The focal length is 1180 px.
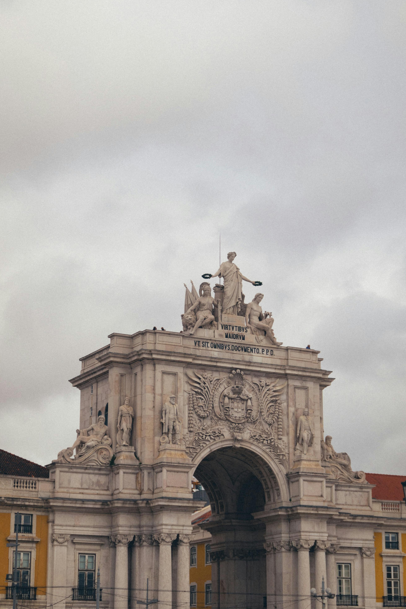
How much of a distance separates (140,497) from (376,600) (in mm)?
19204

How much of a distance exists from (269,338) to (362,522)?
13854 millimetres

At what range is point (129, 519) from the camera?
70.5m

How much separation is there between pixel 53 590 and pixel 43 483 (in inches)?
243

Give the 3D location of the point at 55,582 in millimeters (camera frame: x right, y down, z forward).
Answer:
(-8517, 16014, 68145)

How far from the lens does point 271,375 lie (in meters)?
77.0

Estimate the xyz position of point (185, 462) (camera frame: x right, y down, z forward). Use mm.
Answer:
(-1065, 9488, 70871)

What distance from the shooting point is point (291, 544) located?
2923 inches

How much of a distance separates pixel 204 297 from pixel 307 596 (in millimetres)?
19873

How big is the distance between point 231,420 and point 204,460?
6.58 m

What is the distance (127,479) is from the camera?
70.7 meters

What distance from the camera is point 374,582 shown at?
258 feet

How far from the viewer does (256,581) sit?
3139 inches

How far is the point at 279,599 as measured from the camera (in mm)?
73590

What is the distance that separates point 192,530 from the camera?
7617 cm

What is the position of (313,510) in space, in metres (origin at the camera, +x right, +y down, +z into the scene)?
(6.89, 12.89, 73.76)

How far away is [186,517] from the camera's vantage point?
230 ft

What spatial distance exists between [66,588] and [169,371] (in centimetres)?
1431
